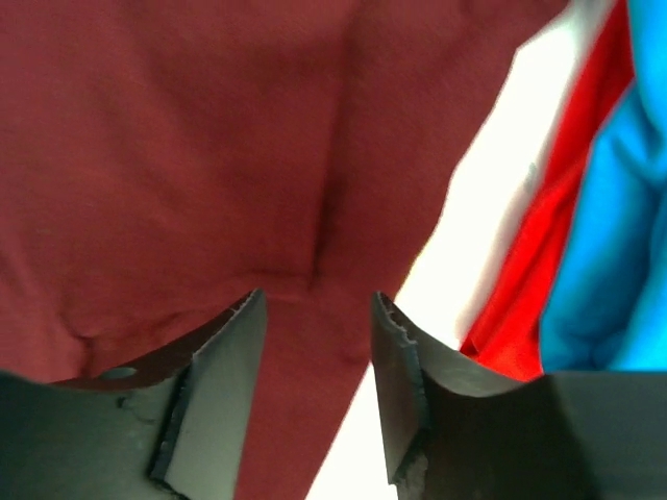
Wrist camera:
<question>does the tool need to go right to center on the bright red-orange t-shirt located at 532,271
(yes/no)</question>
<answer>yes</answer>
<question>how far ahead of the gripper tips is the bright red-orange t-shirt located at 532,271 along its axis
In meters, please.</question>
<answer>0.022 m more.</answer>
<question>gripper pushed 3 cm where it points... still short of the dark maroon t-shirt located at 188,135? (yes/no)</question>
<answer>yes</answer>
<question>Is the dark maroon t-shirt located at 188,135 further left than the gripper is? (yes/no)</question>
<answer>yes</answer>
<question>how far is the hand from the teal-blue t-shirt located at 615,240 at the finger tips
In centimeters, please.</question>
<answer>It's 11.1 cm.</answer>
